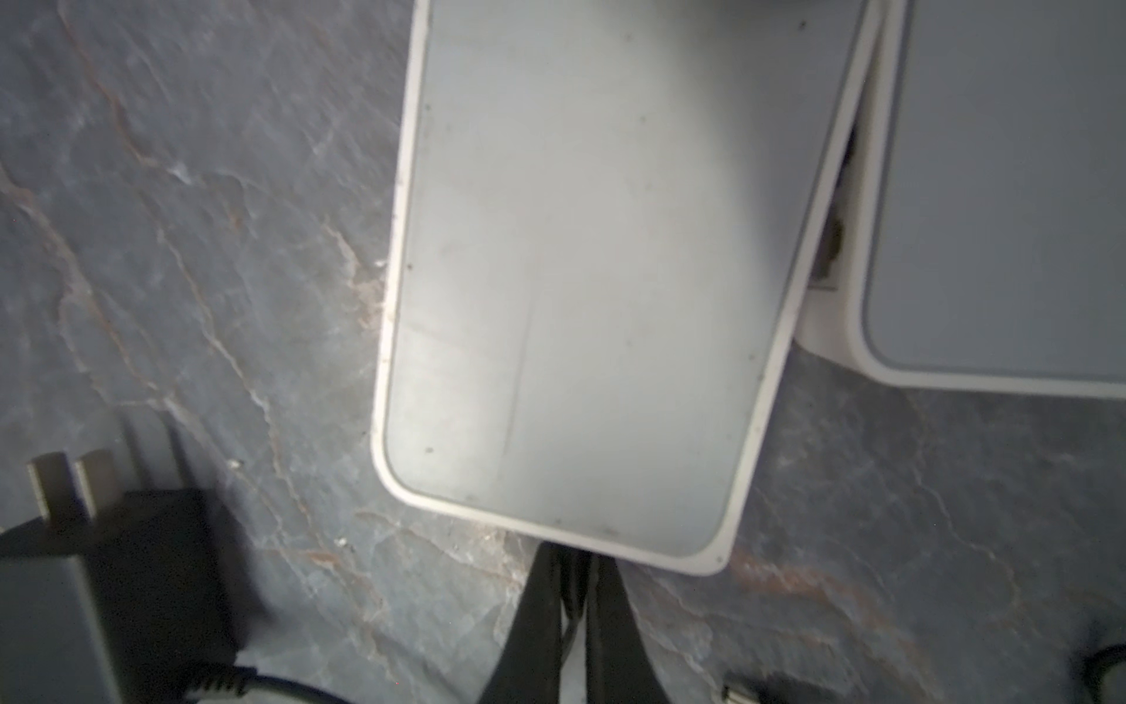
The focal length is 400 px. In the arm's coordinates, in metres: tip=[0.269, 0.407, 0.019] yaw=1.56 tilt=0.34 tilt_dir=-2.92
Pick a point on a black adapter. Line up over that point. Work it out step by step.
Black adapter: at (111, 588)
Going straight down, the gripper lands at: (566, 549)
Error right in the picture ≈ -0.100 m
Error up in the picture ≈ 0.000 m
Picture right, in the arm's axes = (cos(yaw), sin(yaw)) = (cos(1.56), sin(1.56)) = (0.011, 1.000)
Picture up, in the arm's axes = (-sin(yaw), cos(yaw)) = (-1.000, 0.011)
Move = error right × picture right + error up × picture up = -0.100 × (0.011, 1.000) + 0.000 × (-1.000, 0.011) = (-0.001, -0.100) m
Target = tip + move = (0.269, 0.407) + (-0.001, -0.100) = (0.268, 0.307) m
Length of the move = √((-0.001)² + (-0.100)²) = 0.100 m
Lined up already (within 0.02 m)? 0.100 ≥ 0.02, so no
